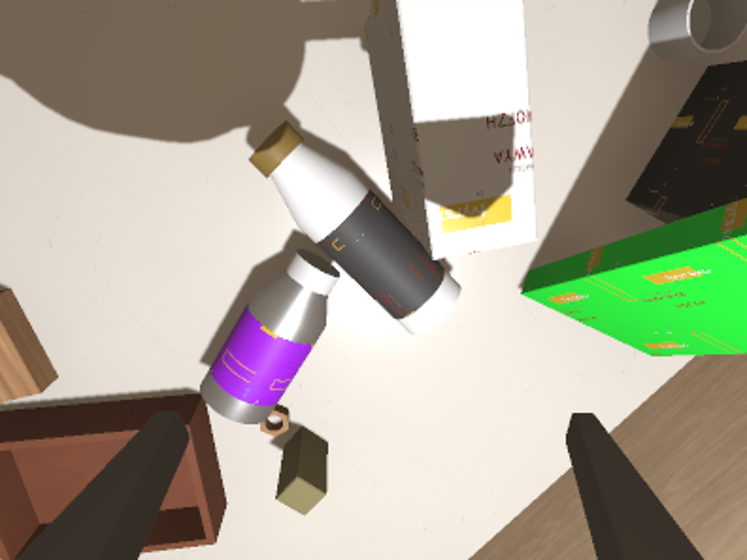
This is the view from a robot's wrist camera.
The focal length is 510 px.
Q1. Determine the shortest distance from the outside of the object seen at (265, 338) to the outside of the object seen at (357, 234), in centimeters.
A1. 0.4

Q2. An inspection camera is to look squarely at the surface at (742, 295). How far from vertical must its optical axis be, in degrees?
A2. 61

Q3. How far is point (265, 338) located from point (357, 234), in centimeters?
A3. 8.0

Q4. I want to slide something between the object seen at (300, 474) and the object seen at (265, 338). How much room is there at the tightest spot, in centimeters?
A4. 3.1

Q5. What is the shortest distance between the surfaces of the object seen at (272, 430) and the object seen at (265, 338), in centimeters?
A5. 0.7

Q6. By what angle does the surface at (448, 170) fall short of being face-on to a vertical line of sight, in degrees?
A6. 0

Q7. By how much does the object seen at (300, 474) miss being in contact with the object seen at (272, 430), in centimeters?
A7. 0.9

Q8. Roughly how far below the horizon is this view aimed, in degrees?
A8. 73

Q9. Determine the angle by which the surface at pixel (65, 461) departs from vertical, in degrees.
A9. 90

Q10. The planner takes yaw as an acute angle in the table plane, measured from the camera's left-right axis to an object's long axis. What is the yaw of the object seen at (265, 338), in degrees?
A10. 58

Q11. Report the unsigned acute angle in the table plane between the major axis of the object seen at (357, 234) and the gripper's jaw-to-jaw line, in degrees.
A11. 48

